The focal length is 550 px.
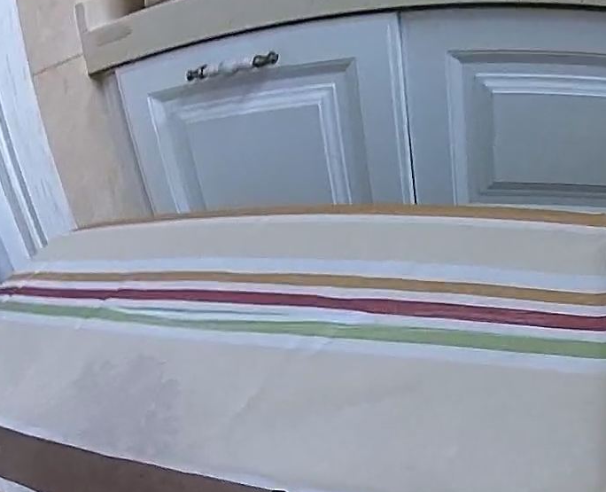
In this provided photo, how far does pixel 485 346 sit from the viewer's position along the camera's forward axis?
0.227 meters

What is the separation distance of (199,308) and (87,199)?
0.479 m

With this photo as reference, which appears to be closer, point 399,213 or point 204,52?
point 399,213

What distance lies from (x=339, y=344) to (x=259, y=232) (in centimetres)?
14.7

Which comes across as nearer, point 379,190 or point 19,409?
point 19,409

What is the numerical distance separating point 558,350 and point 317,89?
0.482 meters

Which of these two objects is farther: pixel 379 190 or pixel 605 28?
pixel 379 190

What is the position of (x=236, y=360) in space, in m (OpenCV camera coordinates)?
(-0.033, 0.053, 0.260)

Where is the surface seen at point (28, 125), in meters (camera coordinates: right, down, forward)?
(-0.339, -0.157, 0.590)

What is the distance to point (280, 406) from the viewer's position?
8.81 inches

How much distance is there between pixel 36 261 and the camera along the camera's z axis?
1.513 feet

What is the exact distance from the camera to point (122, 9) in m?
0.721

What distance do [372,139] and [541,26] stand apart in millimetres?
234

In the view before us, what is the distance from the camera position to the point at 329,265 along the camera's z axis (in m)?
0.318

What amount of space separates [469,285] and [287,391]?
0.111m

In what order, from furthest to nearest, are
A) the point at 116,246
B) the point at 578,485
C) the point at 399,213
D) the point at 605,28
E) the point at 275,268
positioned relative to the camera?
the point at 605,28 > the point at 116,246 > the point at 399,213 > the point at 275,268 > the point at 578,485

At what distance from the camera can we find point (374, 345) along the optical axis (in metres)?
0.245

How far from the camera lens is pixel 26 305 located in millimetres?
386

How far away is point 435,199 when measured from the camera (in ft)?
2.177

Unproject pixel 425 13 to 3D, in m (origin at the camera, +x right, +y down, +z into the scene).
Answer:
(0.115, -0.258, 0.550)

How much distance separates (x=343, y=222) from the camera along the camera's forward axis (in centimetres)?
36.5

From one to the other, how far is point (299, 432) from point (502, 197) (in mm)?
503

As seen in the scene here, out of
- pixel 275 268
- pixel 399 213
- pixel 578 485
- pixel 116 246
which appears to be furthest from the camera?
pixel 116 246
